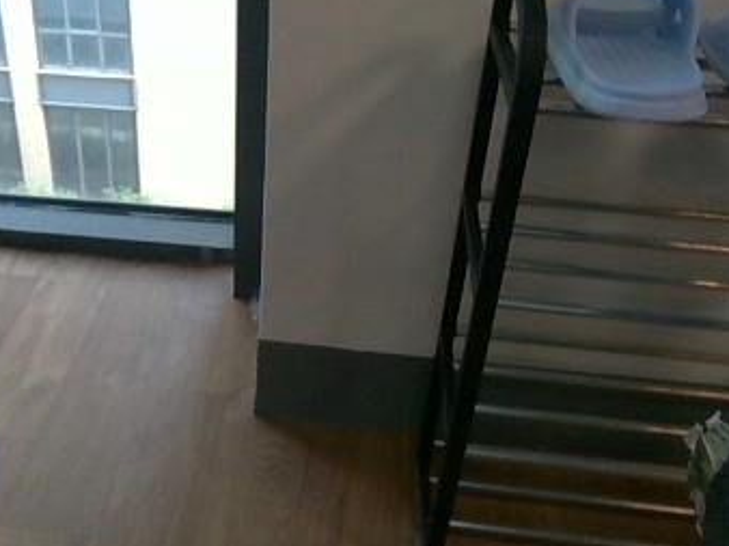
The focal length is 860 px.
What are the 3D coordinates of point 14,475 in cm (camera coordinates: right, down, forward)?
(-37.4, 21.7, 88.2)

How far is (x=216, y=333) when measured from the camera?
43.77 inches

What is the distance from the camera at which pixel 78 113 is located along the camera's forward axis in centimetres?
129.7

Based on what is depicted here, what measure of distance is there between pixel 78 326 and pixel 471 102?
622mm

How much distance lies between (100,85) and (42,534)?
27.91 inches

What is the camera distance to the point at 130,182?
1.349 meters

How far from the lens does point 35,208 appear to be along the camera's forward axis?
1.322m

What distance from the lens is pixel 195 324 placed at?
1125 mm

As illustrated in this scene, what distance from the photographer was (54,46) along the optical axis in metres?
1.240

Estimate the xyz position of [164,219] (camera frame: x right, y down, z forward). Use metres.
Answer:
(-0.312, -0.085, 1.320)

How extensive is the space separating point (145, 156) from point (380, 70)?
2.255 ft

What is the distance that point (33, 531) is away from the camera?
0.825m

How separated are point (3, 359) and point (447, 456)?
61.0cm

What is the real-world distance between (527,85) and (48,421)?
683mm

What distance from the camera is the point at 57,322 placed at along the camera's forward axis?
1099 millimetres

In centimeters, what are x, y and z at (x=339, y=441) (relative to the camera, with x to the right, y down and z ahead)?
(-2.9, 18.6, 96.1)

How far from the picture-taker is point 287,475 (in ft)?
3.000
